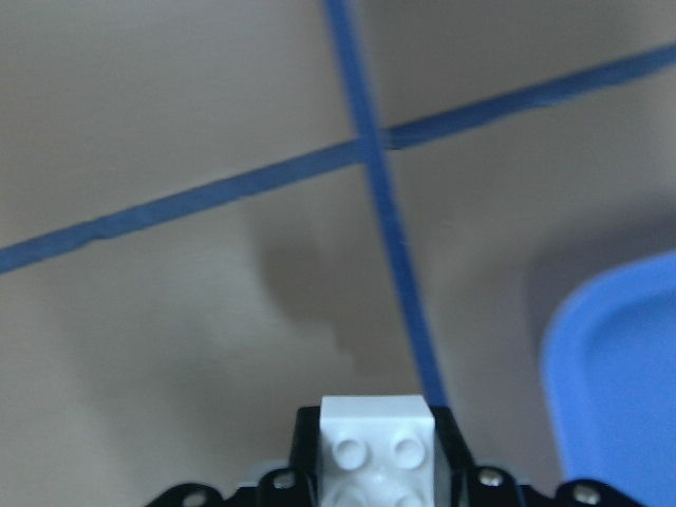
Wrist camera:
[INFO] 3D distance between the surface at 301,145 and the surface at 185,220: 6.2 cm
[INFO] the surface at 263,275 observed depth: 22.3 cm
[INFO] sensor-to-surface at 430,126 distance: 21.6 cm
[INFO] Euclidean distance the surface at 430,126 to the surface at 263,275: 10.0 cm
[INFO] Euclidean the surface at 220,120–the surface at 550,235: 15.6 cm
[INFO] the surface at 123,485 depth: 23.7 cm
[INFO] sensor-to-surface at 220,120 distance: 21.5 cm
